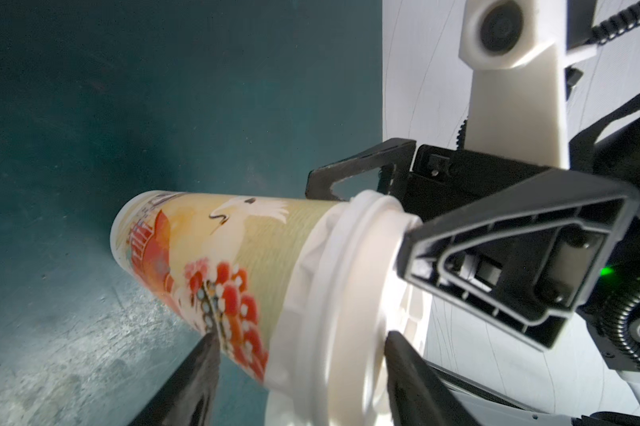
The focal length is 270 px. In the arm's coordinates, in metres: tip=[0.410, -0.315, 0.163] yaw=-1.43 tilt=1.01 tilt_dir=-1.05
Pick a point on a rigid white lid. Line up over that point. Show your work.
Rigid white lid: pixel (354, 282)
Where the gripper would land: (124, 265)
Offset right in the image ≈ -0.005 m, ignoring height (the point only appears right of the landing spot because of the viewpoint)
Offset up in the image ≈ 0.032 m, ignoring height (the point only appears below the landing spot because of the viewpoint)
Image right, in the arm's axes = (cos(yaw), sin(yaw)) = (cos(-1.43), sin(-1.43)) = (0.140, -0.990)
Image up, in the arm's axes = (-sin(yaw), cos(yaw)) = (0.990, 0.140)
Move = offset right × image right + offset up × image up = -0.005 × (0.140, -0.990) + 0.032 × (0.990, 0.140) = (0.031, 0.009) m
Goal = tip + move = (0.410, -0.315) + (0.031, 0.009) = (0.441, -0.306) m
Length of the move = √(0.031² + 0.009²) = 0.032 m
Lined up to begin with (within 0.02 m)? 0.032 ≥ 0.02, so no
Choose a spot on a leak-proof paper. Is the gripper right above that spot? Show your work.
Leak-proof paper: pixel (303, 265)
Where the gripper would land: (124, 265)
Offset right in the image ≈ -0.008 m, ignoring height (the point only appears right of the landing spot because of the viewpoint)
Offset up in the image ≈ 0.034 m
Image right, in the arm's axes = (cos(yaw), sin(yaw)) = (cos(-1.43), sin(-1.43)) = (0.140, -0.990)
Image up, in the arm's axes = (-sin(yaw), cos(yaw)) = (0.990, 0.140)
Move = offset right × image right + offset up × image up = -0.008 × (0.140, -0.990) + 0.034 × (0.990, 0.140) = (0.033, 0.013) m
Goal = tip + move = (0.410, -0.315) + (0.033, 0.013) = (0.443, -0.302) m
Length of the move = √(0.033² + 0.013²) = 0.035 m
Lined up (within 0.02 m)? 0.035 ≥ 0.02, so no
